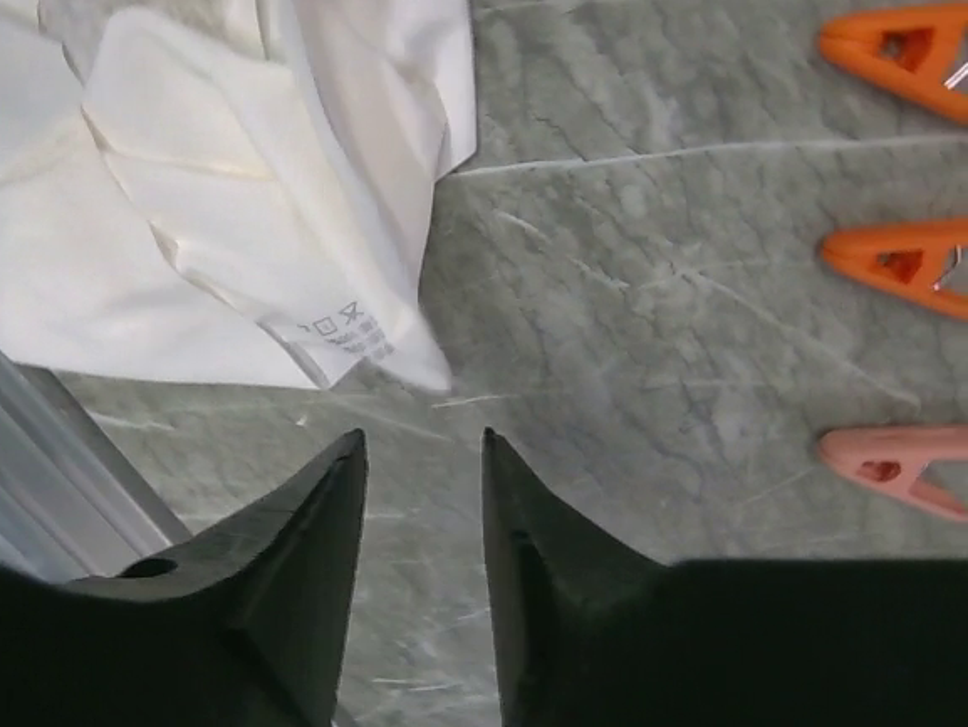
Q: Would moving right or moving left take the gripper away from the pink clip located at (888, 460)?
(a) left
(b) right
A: (a) left
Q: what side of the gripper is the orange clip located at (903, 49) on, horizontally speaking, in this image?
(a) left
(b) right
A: (b) right
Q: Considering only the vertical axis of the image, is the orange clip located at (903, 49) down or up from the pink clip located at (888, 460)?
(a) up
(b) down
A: (a) up
